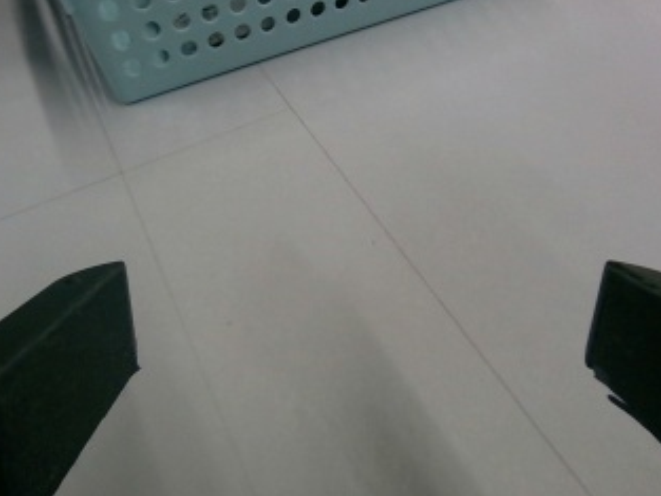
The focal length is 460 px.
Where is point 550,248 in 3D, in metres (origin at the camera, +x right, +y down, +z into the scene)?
(0.093, 0.000, 0.197)

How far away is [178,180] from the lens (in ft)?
0.712

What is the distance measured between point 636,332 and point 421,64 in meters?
0.218

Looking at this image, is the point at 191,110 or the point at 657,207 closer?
the point at 657,207

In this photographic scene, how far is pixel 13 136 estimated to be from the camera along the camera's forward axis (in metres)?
0.234

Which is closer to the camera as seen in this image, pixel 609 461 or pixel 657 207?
pixel 609 461

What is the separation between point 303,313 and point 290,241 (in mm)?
34

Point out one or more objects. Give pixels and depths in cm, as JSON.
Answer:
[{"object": "basket", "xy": [218, 39], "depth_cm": 24.2}, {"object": "white tabletop", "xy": [345, 207], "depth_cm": 20.8}]

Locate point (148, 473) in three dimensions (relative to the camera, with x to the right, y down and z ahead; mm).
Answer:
(-60, 74, 148)

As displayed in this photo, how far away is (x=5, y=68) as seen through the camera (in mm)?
263

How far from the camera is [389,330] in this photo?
17.5cm

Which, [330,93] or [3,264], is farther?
[330,93]

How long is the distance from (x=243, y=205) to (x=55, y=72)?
0.156m

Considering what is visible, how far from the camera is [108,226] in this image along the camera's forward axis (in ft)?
0.664

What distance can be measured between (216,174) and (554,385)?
0.550 feet

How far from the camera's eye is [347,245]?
197 millimetres

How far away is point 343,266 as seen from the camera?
0.191 metres

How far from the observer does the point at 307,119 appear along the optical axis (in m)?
0.239
